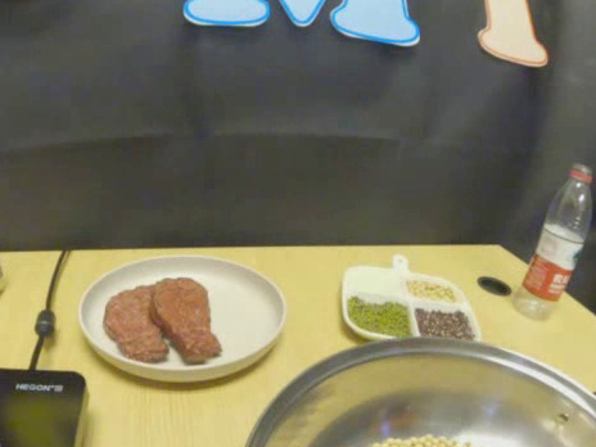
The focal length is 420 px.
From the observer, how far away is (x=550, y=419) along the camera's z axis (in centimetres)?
24.6

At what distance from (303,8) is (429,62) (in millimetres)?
224

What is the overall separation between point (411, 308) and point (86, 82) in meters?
0.528

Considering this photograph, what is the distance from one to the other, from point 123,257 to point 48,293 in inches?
5.87

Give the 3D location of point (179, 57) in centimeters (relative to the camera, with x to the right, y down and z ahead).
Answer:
(-15.1, -26.7, 51.2)

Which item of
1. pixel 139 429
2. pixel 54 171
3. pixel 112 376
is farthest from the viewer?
pixel 54 171

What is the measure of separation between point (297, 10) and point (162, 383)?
573mm

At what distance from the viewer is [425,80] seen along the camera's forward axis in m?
0.622

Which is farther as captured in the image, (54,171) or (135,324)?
(54,171)

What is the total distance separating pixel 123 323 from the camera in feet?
1.180

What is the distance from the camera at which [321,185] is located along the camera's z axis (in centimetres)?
64.5

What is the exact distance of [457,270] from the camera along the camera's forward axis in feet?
1.953

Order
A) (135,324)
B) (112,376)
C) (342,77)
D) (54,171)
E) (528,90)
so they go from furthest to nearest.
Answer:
(528,90) → (342,77) → (54,171) → (135,324) → (112,376)

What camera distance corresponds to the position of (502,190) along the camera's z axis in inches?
29.38

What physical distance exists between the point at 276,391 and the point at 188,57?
0.486 meters

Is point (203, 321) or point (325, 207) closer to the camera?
point (203, 321)

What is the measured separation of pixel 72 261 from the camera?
508mm

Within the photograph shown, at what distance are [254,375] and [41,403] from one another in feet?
0.626

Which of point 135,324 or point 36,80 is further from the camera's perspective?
point 36,80

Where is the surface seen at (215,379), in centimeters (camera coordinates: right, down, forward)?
(-6.9, 15.5, 33.0)

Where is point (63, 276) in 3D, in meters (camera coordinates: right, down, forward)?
(-0.303, 0.074, 0.466)

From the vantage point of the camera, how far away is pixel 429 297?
1.563ft

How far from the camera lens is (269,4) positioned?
0.520 m
